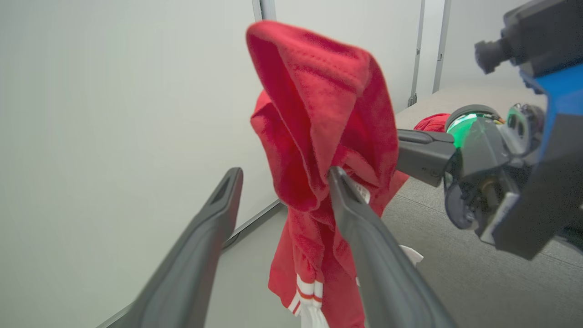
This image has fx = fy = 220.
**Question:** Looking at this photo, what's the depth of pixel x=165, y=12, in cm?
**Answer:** 46.2 cm.

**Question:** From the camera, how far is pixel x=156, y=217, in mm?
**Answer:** 561 mm.

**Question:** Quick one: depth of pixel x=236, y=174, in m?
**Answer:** 0.098 m.

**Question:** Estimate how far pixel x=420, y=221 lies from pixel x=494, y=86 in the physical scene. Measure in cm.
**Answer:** 84.2 cm.

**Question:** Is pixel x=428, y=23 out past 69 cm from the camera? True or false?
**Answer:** True.

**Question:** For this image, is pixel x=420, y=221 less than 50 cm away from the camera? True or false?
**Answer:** True.

